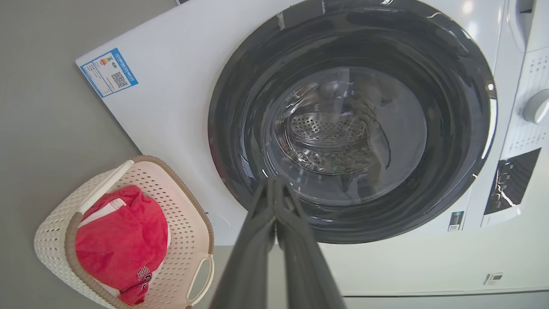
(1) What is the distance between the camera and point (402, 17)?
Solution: Point (402, 17) sits about 13.7 inches away.
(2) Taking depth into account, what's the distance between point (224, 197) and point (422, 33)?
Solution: It comes to 22.1 inches.
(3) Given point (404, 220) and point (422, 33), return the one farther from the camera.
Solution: Point (404, 220) is more distant.
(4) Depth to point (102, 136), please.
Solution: The camera is 22.2 inches from point (102, 136).
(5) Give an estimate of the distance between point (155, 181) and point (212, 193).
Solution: About 6.3 inches apart.
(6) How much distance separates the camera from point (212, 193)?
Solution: Roughly 25.2 inches from the viewpoint.
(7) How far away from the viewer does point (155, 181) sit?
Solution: I'd estimate 20.5 inches.
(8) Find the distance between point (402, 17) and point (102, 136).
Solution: I get 26.9 inches.
